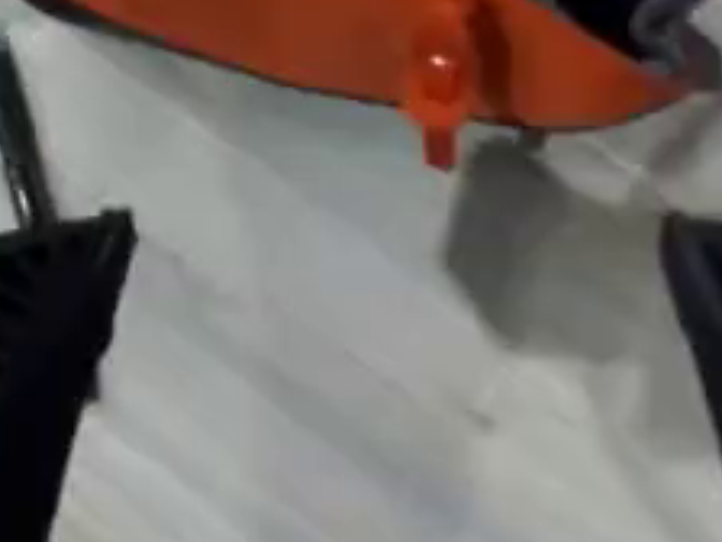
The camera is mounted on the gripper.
Prompt: Which is closest to the camera between the spot at (533, 288) and the spot at (491, 98)?
Response: The spot at (491, 98)

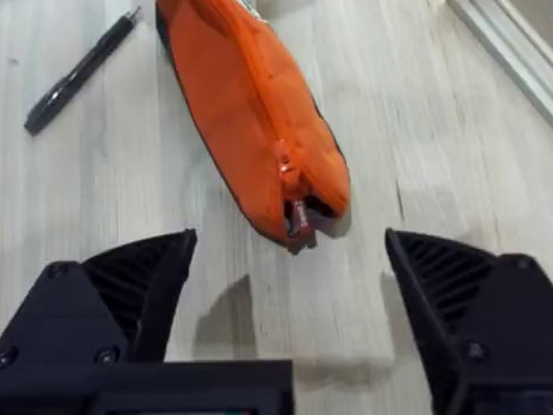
Prompt: Which is closest to the camera between the spot at (384, 372) and the spot at (25, 102)?
Response: The spot at (384, 372)

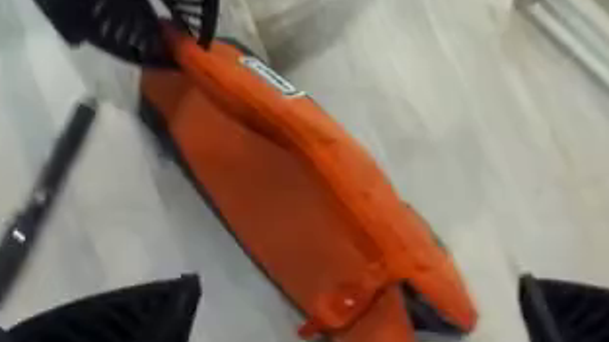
Prompt: Which is closest to the camera between the spot at (117, 35) and the spot at (588, 218)?
Response: The spot at (117, 35)

